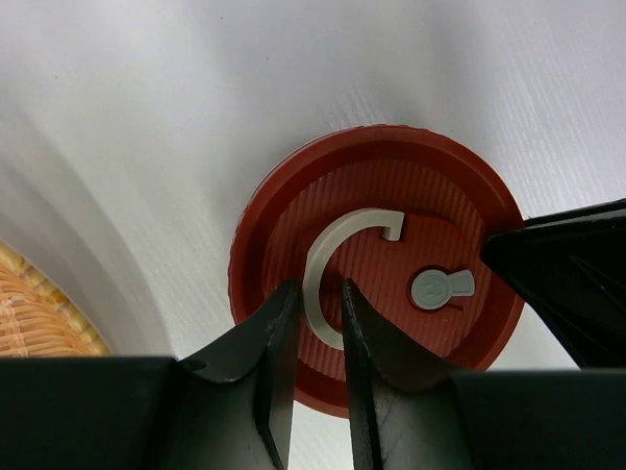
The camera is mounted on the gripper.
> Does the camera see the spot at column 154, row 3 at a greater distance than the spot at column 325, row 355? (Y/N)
Y
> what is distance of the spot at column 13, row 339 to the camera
7.5 inches
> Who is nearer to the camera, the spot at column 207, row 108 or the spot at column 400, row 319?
the spot at column 400, row 319
